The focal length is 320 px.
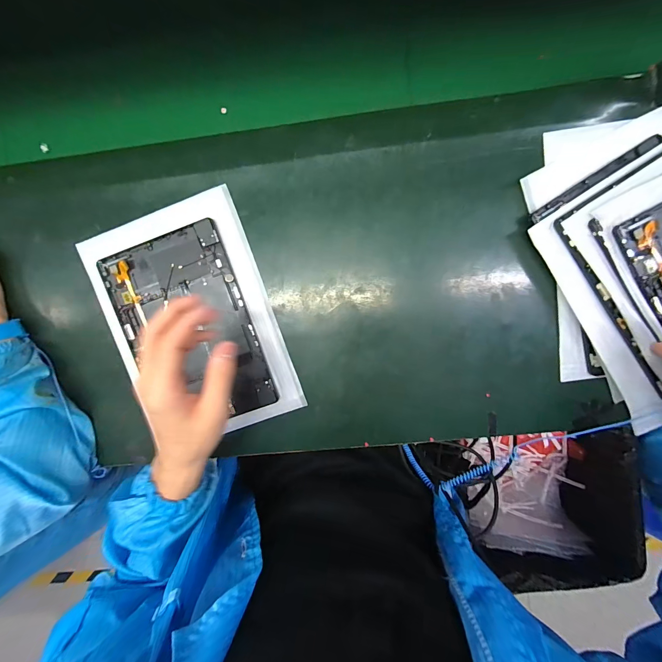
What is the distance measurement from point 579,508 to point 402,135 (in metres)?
0.79

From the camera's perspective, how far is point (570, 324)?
0.36 metres

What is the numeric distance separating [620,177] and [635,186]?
0.69 inches

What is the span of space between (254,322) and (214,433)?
0.475 ft

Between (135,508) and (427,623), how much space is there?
0.26m

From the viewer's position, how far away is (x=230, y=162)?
0.37 m

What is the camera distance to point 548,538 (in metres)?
0.59

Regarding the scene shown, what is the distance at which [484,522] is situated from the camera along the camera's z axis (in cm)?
62.0

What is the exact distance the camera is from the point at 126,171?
15.00 inches

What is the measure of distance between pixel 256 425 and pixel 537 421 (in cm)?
34.0

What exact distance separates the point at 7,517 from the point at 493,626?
45.8 cm

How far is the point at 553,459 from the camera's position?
0.66 metres

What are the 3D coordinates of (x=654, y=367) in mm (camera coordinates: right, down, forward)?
(358, 40, 349)

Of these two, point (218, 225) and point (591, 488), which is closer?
point (218, 225)

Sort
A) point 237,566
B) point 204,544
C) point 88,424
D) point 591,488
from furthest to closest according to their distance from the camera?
point 591,488 > point 88,424 > point 204,544 > point 237,566

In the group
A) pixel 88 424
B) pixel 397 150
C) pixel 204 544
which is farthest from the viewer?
pixel 88 424

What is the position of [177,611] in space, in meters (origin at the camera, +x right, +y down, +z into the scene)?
(-0.107, 0.197, 0.222)

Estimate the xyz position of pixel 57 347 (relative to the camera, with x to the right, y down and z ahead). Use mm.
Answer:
(-345, 21, 398)

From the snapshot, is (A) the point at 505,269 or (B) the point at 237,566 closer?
(B) the point at 237,566

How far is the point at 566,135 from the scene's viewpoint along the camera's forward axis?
351 mm

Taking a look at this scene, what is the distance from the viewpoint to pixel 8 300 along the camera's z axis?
15.61 inches

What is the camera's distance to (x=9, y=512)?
0.33 metres

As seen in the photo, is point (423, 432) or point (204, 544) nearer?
point (204, 544)
